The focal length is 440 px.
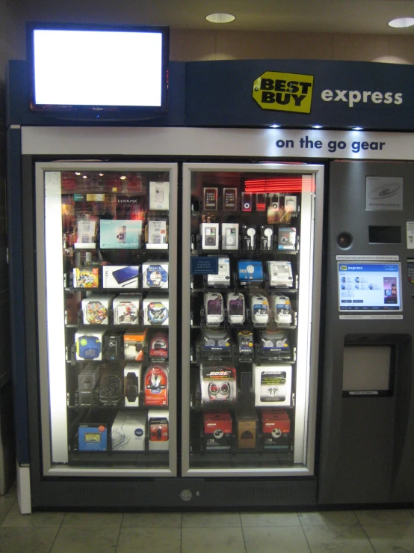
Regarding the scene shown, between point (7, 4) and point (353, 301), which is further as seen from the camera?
point (7, 4)

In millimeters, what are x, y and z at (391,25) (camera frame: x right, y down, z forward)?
(1461, -1977, 3449)

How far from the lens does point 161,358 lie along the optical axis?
2781mm

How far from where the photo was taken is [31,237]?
8.07ft

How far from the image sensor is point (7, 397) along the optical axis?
2.84 meters

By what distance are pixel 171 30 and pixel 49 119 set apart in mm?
1809

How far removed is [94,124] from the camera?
7.89 ft

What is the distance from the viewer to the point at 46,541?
241 centimetres

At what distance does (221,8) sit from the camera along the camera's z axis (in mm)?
3164

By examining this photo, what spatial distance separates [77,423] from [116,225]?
4.46 feet

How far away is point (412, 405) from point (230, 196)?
1638 mm

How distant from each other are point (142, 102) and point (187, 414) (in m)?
1.78

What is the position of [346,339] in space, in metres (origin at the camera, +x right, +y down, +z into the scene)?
(0.81, 0.36, 2.54)

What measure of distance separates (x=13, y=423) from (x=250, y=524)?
1.67 metres

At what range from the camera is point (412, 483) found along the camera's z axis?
262 centimetres

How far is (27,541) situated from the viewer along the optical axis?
2.41 meters

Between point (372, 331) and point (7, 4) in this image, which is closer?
point (372, 331)

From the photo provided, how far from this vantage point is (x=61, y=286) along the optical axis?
2.62 meters

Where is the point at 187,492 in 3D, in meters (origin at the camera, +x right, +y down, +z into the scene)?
(-0.12, 1.29, 2.62)

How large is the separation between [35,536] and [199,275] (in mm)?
1756
